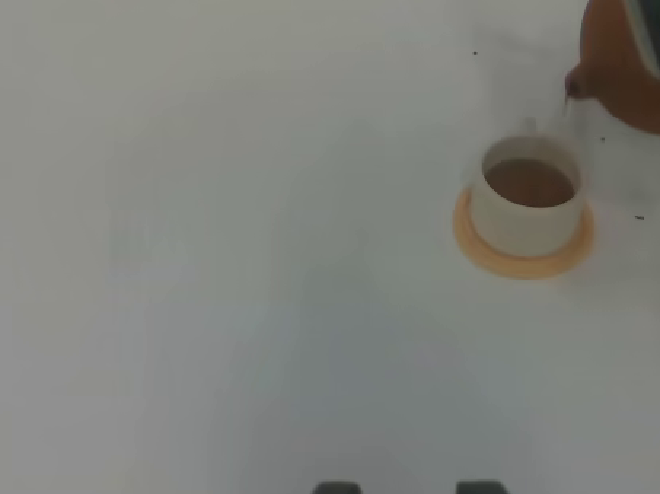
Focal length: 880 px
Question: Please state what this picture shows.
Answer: The picture shows a pale cup containing brown contents on a light orange round base, with part of a reddish-brown object at the upper right, all against a plain pale surface.

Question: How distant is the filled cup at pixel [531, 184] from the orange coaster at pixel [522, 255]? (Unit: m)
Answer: roughly 0.032 m

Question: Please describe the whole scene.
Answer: A pale surface fills most of the view and is largely empty on the left. On the right, a whitish cup with brown contents rests on a round, light orange base, near a partly visible reddish-brown object with a small protrusion and a few small dark specks. Two dark tips, likely those of a gripper, are visible at the bottom edge.

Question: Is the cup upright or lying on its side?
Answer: Upright

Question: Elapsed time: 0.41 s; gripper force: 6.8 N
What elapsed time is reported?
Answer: The reported elapsed time is 0.41 s.

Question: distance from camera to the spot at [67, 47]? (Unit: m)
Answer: roughly 0.496 m

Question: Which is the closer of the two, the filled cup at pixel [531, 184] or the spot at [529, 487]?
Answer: the spot at [529, 487]

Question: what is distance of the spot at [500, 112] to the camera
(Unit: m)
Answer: roughly 0.446 m

